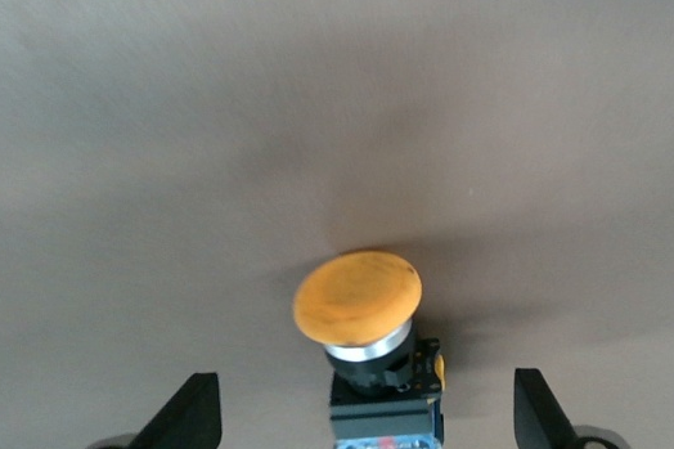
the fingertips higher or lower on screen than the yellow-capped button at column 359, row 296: lower
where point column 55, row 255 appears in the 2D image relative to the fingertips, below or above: above
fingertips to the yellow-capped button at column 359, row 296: 1.5 inches
